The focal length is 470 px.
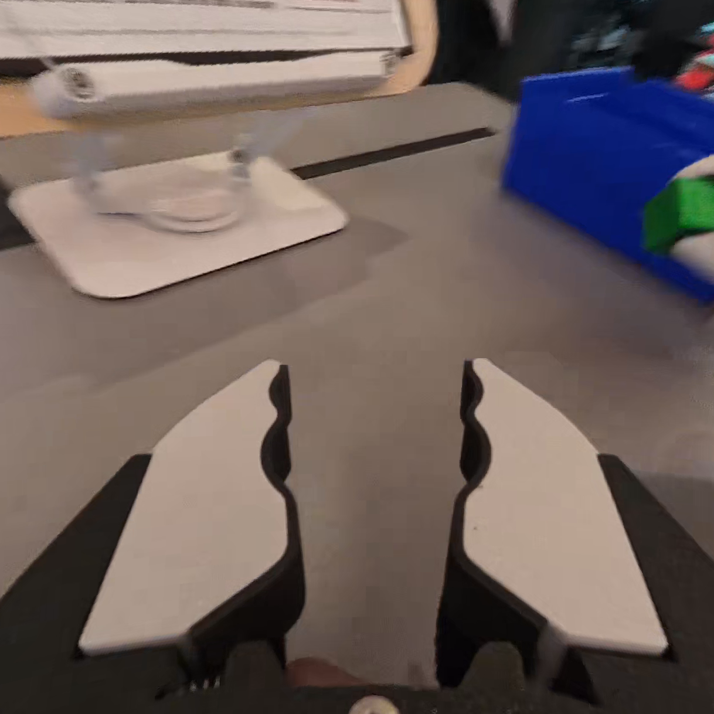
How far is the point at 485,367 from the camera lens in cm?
11.8

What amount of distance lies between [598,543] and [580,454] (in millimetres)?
22

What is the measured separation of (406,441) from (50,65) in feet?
0.79

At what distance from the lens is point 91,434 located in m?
0.25

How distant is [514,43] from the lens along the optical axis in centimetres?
110.4

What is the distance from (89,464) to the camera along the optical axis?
0.781 feet

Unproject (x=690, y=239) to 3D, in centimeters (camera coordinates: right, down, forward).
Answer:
(11.9, -4.1, 16.5)

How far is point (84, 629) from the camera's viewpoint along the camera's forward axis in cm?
6.1

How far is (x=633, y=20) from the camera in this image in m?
3.62

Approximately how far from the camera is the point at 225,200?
1.371ft

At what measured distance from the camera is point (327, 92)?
12.59 inches

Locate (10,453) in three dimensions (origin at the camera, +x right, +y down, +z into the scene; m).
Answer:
(-0.169, 0.049, 0.239)

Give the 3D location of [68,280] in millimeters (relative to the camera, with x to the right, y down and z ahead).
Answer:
(-194, -49, 337)

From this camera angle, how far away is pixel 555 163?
18.68 inches

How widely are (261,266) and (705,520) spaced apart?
339 mm
